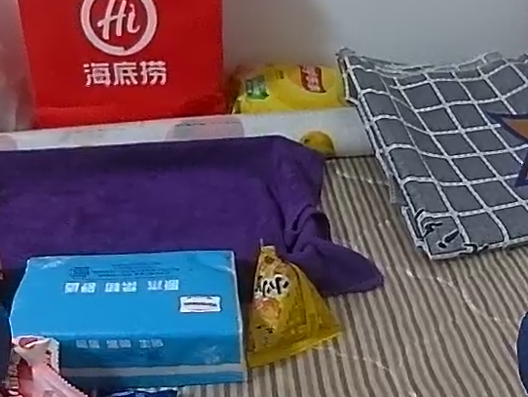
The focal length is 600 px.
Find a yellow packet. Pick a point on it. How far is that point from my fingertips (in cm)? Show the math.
Where the fingertips would meet: pixel (270, 296), depth: about 12.9 cm
Yellow packet: pixel (287, 318), depth: about 39.1 cm
Forward = object depth - fingertip depth = 39.1 - 12.9 = 26.2 cm
Right of the fingertips: about 1.4 cm
Down from the fingertips: about 8.9 cm
Total distance = sqrt(forward^2 + right^2 + down^2) = sqrt(26.2^2 + 1.4^2 + 8.9^2) = 27.7 cm
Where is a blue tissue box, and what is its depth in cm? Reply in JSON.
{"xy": [125, 318], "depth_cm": 35.9}
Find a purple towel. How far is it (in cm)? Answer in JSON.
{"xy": [179, 195], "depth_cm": 58.3}
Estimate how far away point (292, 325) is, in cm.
39.5
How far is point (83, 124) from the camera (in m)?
0.681
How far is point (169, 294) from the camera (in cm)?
37.9
